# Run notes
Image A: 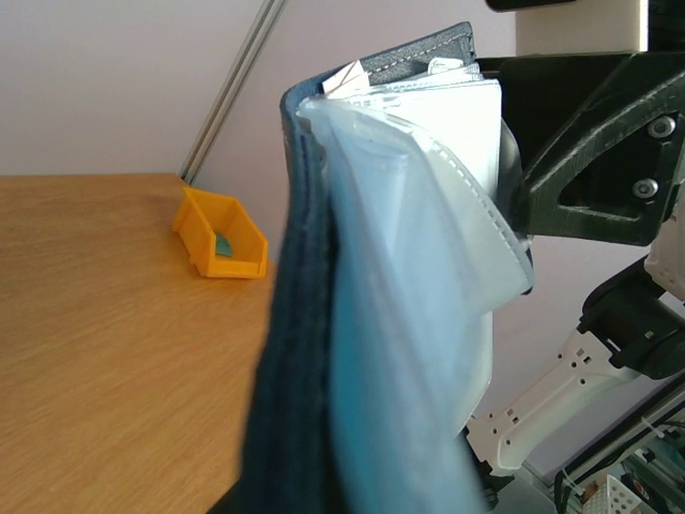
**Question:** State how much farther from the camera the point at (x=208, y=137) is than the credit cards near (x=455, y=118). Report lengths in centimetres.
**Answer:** 82 centimetres

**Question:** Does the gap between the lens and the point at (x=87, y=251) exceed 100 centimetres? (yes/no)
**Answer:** No

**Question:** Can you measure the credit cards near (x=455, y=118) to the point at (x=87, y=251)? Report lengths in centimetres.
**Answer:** 64 centimetres

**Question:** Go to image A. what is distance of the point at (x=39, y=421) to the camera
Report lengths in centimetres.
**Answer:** 40 centimetres

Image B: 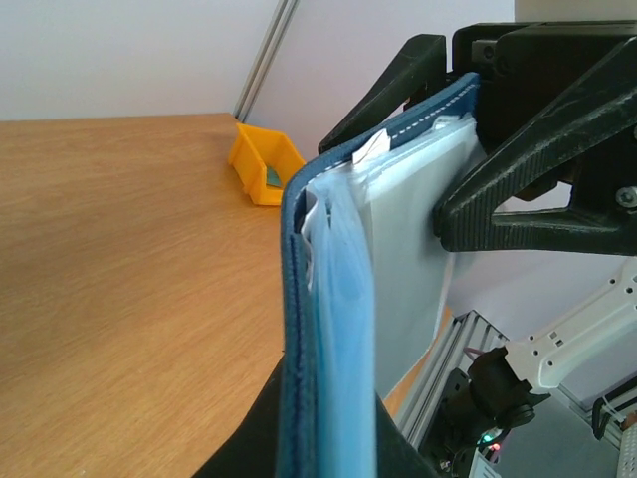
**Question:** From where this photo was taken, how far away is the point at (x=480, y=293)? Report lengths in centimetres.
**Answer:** 82 centimetres

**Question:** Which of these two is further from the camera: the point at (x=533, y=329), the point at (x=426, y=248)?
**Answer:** The point at (x=533, y=329)

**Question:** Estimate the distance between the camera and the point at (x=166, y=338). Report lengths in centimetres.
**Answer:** 46 centimetres

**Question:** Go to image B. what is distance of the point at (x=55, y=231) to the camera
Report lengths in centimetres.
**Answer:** 49 centimetres

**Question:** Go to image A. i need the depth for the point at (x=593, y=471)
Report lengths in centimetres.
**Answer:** 76 centimetres

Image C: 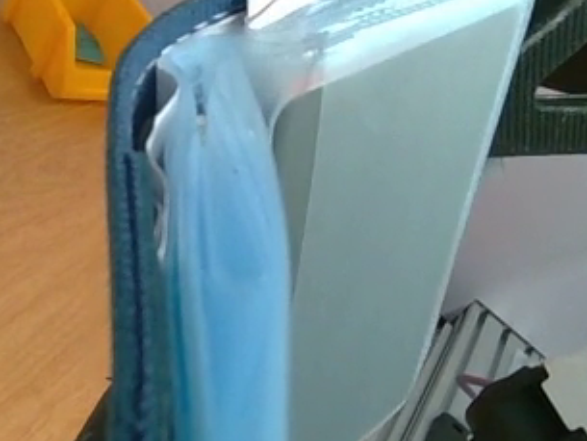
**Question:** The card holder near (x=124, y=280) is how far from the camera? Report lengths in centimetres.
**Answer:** 7 centimetres

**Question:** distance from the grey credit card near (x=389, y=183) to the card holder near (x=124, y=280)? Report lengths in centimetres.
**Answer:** 5 centimetres

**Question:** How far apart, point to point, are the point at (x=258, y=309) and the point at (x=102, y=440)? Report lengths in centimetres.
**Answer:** 2 centimetres

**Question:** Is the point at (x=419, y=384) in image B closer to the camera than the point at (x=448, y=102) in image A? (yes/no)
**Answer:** No

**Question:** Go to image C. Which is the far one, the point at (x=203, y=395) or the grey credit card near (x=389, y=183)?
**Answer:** The grey credit card near (x=389, y=183)

